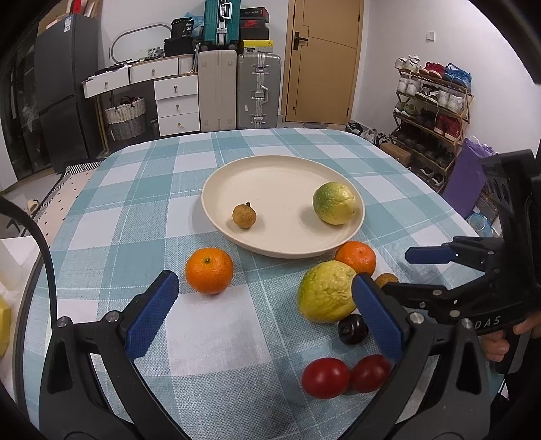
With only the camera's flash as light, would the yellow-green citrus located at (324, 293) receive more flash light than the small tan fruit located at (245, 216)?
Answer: yes
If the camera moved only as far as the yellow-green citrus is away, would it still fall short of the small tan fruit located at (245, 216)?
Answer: yes
